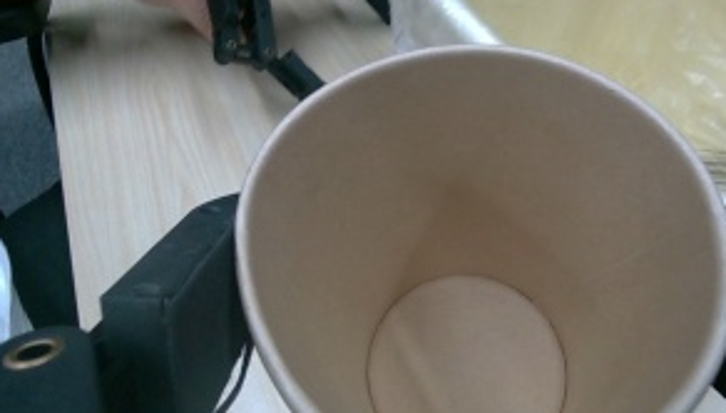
How much distance lies between the surface at (351, 304) and the surface at (595, 13), point to point?
0.222 metres
Looking at this photo, would you say the surface at (312, 175) is nearer to the camera than the paper cup seen at (481, 262)? (Y/N)
Y
For this image, determine the depth of the surface at (592, 8).
0.261 metres
Estimate the real-world distance between the paper cup seen at (481, 262) and the surface at (312, 175).
0.070 metres
For this image, determine the depth of the surface at (195, 247).
0.078 metres
how far away is the surface at (351, 304) from the camera in this shot
0.123 metres
